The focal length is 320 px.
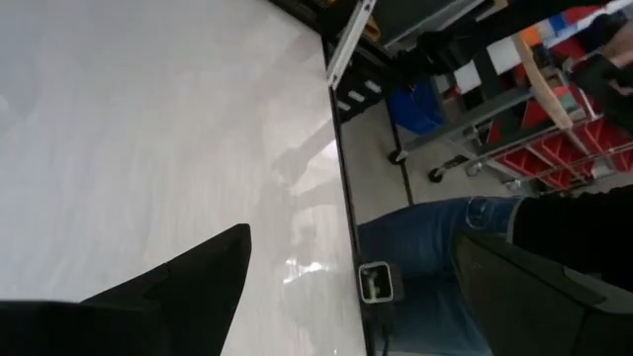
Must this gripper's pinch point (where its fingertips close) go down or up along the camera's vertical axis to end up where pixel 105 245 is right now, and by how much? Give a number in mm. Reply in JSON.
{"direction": "down", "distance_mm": 29}

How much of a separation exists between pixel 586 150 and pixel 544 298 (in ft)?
11.00

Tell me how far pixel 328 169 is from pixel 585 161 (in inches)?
125.65

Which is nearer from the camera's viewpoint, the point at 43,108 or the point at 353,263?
the point at 43,108

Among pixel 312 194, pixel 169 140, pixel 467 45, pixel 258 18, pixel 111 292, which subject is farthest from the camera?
pixel 467 45

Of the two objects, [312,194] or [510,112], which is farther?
[510,112]

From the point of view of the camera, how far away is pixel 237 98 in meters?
0.38

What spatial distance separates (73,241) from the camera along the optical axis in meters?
0.22

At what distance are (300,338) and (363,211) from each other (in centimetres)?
144.3

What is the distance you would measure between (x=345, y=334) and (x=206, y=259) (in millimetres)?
334

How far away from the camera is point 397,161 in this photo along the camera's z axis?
7.179ft

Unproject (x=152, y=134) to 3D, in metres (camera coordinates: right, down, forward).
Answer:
(-0.151, -0.042, 0.289)

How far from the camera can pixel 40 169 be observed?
0.729 feet

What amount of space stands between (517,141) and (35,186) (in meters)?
2.55

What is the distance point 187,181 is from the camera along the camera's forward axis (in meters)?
0.30

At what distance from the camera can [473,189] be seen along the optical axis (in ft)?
9.82

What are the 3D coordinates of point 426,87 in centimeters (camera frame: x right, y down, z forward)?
(75.1, -65.3, 222.8)

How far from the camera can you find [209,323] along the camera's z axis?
77 millimetres

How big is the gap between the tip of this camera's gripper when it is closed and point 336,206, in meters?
0.33

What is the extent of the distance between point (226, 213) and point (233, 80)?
16.7 centimetres

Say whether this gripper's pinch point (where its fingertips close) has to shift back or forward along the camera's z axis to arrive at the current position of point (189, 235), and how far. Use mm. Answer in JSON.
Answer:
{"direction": "forward", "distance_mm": 171}

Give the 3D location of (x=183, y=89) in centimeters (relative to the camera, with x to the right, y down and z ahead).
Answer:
(-14.0, -9.5, 32.9)

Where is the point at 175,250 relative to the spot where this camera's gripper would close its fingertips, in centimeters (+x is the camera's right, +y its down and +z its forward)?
(-13.1, 4.0, 15.8)

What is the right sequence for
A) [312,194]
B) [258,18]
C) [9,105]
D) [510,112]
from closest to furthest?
[9,105]
[312,194]
[258,18]
[510,112]

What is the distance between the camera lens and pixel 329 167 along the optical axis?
1.484 ft

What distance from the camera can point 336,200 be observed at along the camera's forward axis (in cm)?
43.9

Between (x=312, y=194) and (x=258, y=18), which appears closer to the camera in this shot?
(x=312, y=194)
